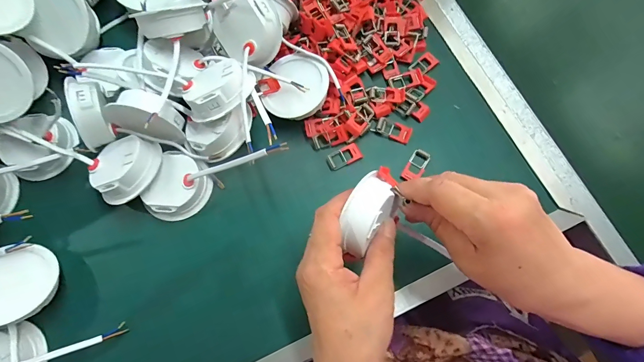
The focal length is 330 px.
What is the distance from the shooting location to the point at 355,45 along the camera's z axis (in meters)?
0.362

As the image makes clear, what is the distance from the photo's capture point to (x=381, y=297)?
8.81 inches

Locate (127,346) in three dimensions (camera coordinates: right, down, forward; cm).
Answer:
(-17.5, 14.9, 29.9)

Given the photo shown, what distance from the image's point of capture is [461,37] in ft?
1.306

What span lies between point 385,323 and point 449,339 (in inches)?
5.71

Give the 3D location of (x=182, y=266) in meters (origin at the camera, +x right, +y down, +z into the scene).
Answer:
(-0.135, 0.083, 0.321)

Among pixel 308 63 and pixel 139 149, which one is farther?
pixel 308 63

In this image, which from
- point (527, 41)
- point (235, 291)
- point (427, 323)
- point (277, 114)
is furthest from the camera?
point (527, 41)

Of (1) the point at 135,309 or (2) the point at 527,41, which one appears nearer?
(1) the point at 135,309

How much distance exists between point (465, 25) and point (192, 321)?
1.439 ft

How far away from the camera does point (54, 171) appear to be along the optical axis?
34.3 cm

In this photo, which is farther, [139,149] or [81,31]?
[81,31]

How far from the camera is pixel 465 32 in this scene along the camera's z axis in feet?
1.306

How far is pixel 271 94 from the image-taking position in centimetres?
34.7

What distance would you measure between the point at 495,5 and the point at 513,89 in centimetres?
38.8

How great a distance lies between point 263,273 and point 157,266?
0.345ft

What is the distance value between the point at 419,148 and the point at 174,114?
0.817 ft

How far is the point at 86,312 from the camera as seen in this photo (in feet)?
1.009

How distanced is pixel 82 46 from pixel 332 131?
27.8 cm

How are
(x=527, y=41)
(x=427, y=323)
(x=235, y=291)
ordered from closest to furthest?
(x=235, y=291), (x=427, y=323), (x=527, y=41)

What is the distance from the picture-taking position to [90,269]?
322 mm

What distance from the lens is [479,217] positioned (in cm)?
19.5

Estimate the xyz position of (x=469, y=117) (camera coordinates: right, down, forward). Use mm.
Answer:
(161, -69, 362)
